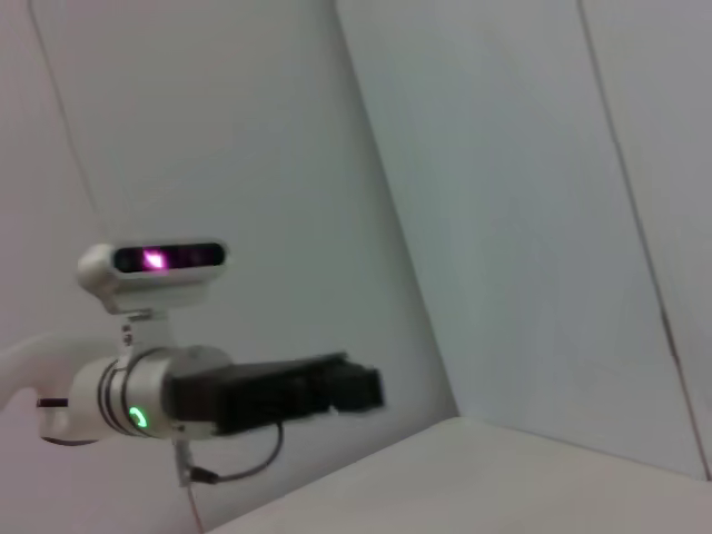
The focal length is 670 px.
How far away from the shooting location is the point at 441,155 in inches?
29.35

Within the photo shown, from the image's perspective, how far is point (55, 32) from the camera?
0.712 meters

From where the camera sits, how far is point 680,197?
0.517 m

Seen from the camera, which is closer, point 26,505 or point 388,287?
point 26,505

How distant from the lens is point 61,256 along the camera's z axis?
28.34 inches

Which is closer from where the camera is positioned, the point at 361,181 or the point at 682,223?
the point at 682,223

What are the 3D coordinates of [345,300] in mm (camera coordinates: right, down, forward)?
(-23, 41, 846)

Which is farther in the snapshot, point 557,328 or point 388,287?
point 388,287

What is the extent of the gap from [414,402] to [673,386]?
37.4 centimetres

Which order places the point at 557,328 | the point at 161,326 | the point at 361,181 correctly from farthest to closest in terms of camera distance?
the point at 361,181 → the point at 557,328 → the point at 161,326

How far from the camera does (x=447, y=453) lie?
79.8 centimetres

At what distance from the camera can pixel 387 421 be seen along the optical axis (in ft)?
2.868

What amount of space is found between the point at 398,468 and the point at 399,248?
0.895 ft

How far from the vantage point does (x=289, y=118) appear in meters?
0.811

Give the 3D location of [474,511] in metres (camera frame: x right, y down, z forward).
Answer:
(0.106, 0.231, 0.646)

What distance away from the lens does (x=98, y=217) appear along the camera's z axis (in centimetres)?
73.2

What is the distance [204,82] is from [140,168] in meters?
0.122

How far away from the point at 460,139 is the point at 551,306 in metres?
0.197

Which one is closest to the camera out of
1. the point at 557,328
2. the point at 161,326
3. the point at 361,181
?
the point at 161,326

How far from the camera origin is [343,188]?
2.755 ft

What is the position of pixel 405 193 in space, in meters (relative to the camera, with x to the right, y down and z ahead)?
(0.052, -0.093, 0.828)

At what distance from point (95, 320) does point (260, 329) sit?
0.183 metres

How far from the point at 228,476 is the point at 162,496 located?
74 mm
